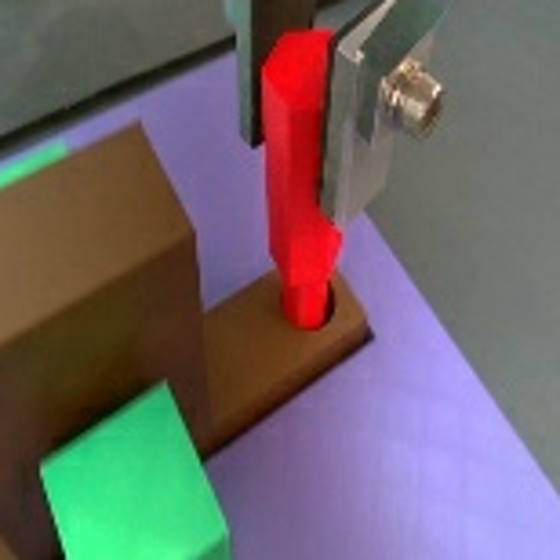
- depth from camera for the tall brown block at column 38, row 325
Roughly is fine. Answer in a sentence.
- The depth of the tall brown block at column 38, row 325 is 11 centimetres.
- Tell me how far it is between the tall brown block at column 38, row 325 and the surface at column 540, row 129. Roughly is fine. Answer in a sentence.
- The tall brown block at column 38, row 325 and the surface at column 540, row 129 are 32 centimetres apart.
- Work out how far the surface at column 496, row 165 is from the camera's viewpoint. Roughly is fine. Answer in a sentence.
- The camera is separated from the surface at column 496, row 165 by 32 centimetres.
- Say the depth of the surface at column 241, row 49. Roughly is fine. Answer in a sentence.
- From the lens, the surface at column 241, row 49 is about 14 centimetres away.
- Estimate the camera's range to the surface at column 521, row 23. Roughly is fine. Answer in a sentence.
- The range from the camera to the surface at column 521, row 23 is 39 centimetres.
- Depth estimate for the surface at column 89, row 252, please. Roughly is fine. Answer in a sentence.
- The camera sees the surface at column 89, row 252 at a depth of 11 centimetres.
